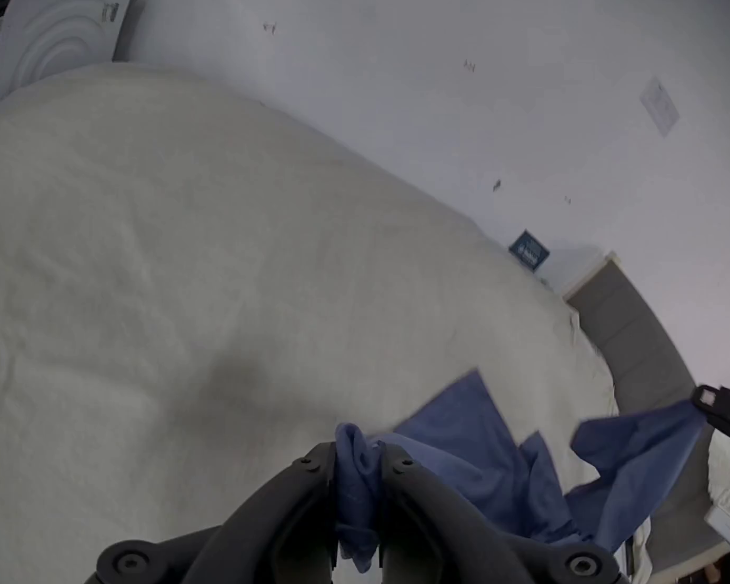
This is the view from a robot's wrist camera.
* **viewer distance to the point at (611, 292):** 92 centimetres
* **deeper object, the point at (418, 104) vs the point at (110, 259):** the point at (418, 104)
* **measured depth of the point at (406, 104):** 87 centimetres
